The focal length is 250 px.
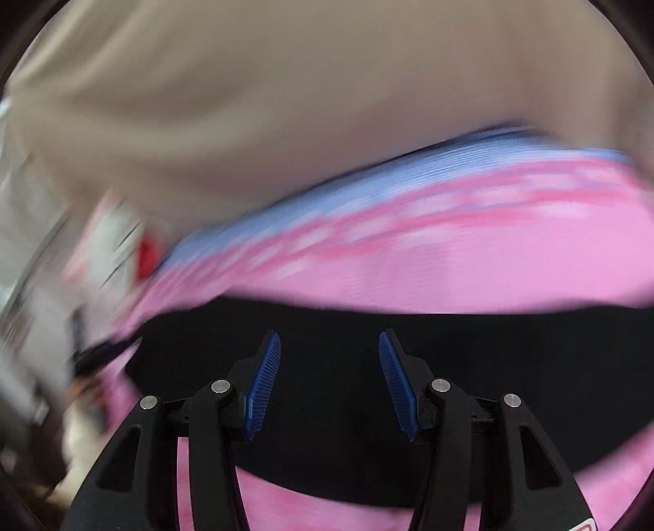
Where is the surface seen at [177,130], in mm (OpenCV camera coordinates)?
(-233, -224, 295)

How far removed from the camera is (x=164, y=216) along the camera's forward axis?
0.566 m

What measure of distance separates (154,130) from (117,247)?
517 mm

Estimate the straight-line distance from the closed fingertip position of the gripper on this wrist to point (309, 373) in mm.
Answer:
123

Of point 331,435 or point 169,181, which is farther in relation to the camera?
point 169,181

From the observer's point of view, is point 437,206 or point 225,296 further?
point 225,296

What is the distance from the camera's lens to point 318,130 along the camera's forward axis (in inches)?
11.98

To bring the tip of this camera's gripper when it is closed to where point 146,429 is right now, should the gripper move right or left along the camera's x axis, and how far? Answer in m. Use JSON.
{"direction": "left", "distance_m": 0.055}

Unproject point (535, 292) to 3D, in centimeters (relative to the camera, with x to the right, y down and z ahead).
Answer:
(19.5, 1.6, 18.1)

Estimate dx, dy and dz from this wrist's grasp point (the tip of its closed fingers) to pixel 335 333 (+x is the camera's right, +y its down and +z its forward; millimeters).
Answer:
(6, 22, 120)

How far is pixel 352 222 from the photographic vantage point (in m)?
0.376

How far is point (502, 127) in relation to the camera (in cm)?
27.2

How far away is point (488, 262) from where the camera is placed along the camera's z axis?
0.228m

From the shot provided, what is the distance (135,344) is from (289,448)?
50.0 centimetres

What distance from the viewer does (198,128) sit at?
0.295m

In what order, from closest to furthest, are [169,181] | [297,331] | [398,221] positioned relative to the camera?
1. [297,331]
2. [398,221]
3. [169,181]

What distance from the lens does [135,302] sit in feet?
2.163

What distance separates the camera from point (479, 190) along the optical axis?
0.940ft

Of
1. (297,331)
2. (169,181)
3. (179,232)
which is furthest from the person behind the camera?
(179,232)

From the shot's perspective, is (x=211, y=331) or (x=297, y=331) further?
(x=211, y=331)

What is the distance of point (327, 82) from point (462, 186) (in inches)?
8.84

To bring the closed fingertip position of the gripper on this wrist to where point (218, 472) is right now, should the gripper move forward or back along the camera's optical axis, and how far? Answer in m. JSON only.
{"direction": "back", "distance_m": 0.086}

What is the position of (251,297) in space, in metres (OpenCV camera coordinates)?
(-0.106, 0.031, 0.340)

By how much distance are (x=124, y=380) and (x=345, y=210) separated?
1.989ft

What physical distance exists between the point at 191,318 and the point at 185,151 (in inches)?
10.92

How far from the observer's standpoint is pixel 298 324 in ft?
0.916

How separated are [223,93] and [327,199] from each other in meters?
0.256
